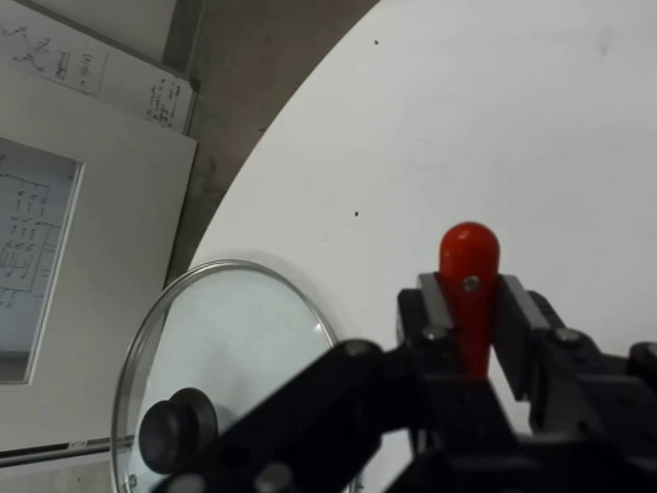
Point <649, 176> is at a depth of 25.3 centimetres.
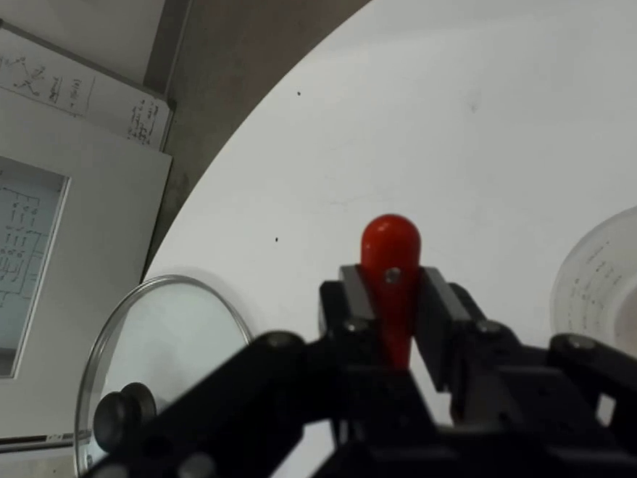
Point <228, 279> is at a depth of 43.5 centimetres.
